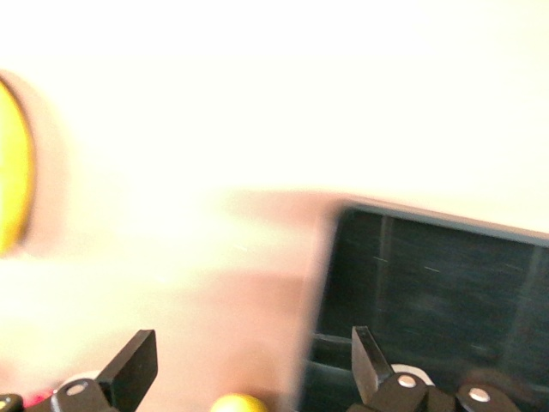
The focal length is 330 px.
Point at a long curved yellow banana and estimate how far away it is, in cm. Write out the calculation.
Position in the image: (15, 141)
Opposite edges: (17, 102), (17, 241)
Size in pixels = 241 - 102 = 139 px
True size: about 13.4 cm
Depth = focal length * true size / size in pixels = 330 * 13.4 / 139 = 31.8 cm
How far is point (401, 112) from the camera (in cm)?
26.3
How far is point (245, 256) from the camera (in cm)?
30.6
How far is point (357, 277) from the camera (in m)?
0.293
